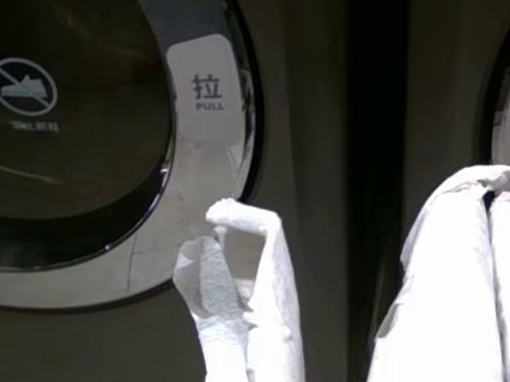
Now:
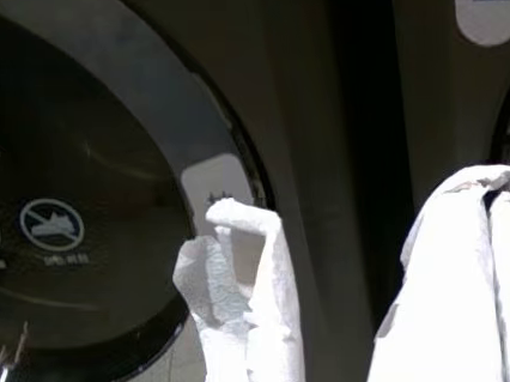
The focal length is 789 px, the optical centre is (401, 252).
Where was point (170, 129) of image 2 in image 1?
[160, 2]
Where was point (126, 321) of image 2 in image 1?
[92, 199]
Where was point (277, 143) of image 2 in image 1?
[272, 29]
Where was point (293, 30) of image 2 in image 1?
out of view
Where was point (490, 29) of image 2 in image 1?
out of view
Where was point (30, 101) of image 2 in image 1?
out of view
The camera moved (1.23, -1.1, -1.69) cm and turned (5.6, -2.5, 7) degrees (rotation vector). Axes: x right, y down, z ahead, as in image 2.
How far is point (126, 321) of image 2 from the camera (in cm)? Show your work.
Same point in image 1: (92, 199)
Lens distortion: small
Without the rotation = (92, 199) rotated by (-5.6, 2.5, -7) degrees = (131, 312)
Parallax in y = 312 − 321 = -9 px, too small to triangulate
Depth by eye ≈ 79.0 cm
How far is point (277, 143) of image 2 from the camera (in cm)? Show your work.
Same point in image 1: (272, 29)
Lens distortion: small
Without the rotation = (272, 29) rotated by (-5.6, 2.5, -7) degrees = (289, 126)
Parallax in y = 126 − 143 = -17 px
Pixels from centre = 126 − 252 = -126 px
Depth = (focal length × move down − pixels from centre × move ahead) / parallax = (789 × (-1.1) − (-126) × (-1.69)) / (-17) = (-867.9 − 212.94) / (-17) = -1080.84 / (-17) = 63.6 cm
